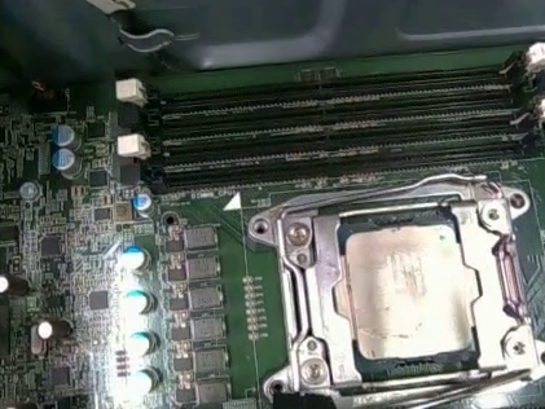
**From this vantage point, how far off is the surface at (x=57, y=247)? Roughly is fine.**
7 in

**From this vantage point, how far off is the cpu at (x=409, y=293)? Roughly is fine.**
7 in

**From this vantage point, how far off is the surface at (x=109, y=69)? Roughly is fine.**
8 in

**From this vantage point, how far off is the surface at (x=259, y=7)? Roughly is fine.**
7 in

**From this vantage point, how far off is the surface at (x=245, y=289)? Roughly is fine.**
7 in

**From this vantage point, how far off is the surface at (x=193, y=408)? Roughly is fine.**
7 in

